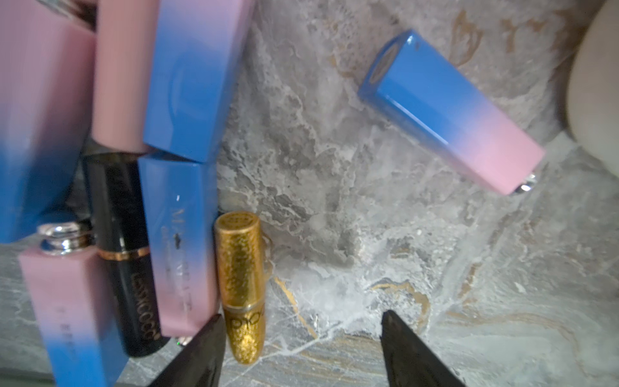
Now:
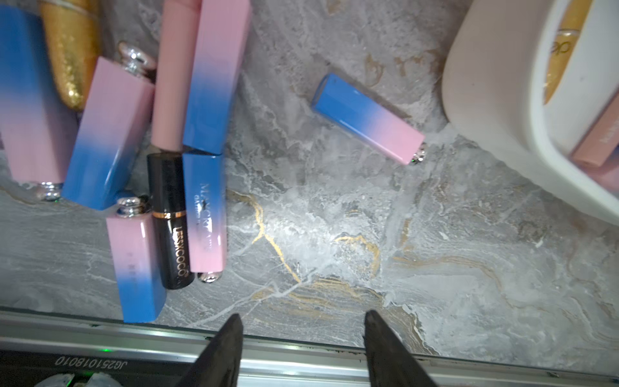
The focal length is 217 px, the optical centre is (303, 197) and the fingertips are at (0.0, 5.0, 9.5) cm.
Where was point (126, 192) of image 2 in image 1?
[62, 211]
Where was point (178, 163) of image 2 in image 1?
[134, 174]
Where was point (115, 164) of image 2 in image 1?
[26, 168]
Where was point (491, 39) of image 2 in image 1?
out of view
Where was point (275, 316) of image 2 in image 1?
[280, 378]
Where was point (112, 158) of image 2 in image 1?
[15, 157]
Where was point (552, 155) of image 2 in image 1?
out of view
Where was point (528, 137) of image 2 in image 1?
out of view
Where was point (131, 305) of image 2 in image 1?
[68, 378]
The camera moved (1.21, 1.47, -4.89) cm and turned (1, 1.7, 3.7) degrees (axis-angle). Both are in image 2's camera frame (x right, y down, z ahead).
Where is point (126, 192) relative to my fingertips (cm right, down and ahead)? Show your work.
In image 1: (62, 211)
Lens distortion: small
Without the rotation = (62, 211) rotated by (-1, -1.7, -3.7) degrees = (48, 232)
Shift in x = 48 - 126 = -78 px
Pixels from centre = 48 - 303 = -255 px
Depth = (focal length * move right - pixels from centre * move ahead) / shift = (217 * 1.21 - (-255) * (-4.89)) / (-78) = (262.57 - 1246.95) / (-78) = -984.38 / (-78) = 12.6 cm
Right of the camera = (x - centre x) * depth / focal length = (126 - 303) * 12.6 / 217 = -10.3 cm
Down from the camera = (y - centre y) * depth / focal length = (192 - 197) * 12.6 / 217 = -0.3 cm
Offset = (right, down, depth) - fingertips = (-10.3, -0.3, 12.6) - (0.0, 5.0, 9.5) = (-10.3, -5.3, 3.1) cm
Would the fingertips close on that exact spot? no
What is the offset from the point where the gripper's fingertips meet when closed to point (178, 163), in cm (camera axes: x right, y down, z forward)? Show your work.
In image 1: (134, 174)
Lens distortion: small
Without the rotation = (134, 174) rotated by (-1, -1.7, -3.7) degrees = (123, 189)
Shift in x = 123 - 178 = -55 px
Pixels from centre = 123 - 303 = -180 px
Depth = (focal length * move right - pixels from centre * move ahead) / shift = (217 * 1.21 - (-180) * (-4.89)) / (-55) = (262.57 - 880.2) / (-55) = -617.63 / (-55) = 11.2 cm
Right of the camera ~ -6.5 cm
Down from the camera ~ -1.6 cm
Offset = (right, down, depth) - fingertips = (-6.5, -1.6, 11.2) - (0.0, 5.0, 9.5) = (-6.5, -6.6, 1.7) cm
Would the fingertips close on that exact spot? no
